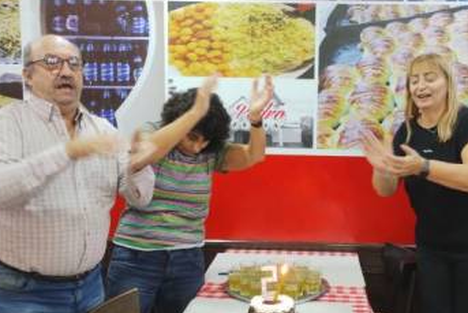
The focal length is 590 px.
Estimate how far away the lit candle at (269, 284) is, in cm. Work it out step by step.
Edges: (269, 264), (269, 303)
True span ≈ 13.3 cm
Apparent span = 303 − 264 = 39 px
Distance = focal length × true span ÷ apparent span = 590 × 13.3 ÷ 39 = 201.2 cm
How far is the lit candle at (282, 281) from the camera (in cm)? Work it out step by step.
Edges: (282, 262), (282, 295)
True span ≈ 11.2 cm
Apparent span = 295 − 262 = 33 px
Distance = focal length × true span ÷ apparent span = 590 × 11.2 ÷ 33 = 200.2 cm
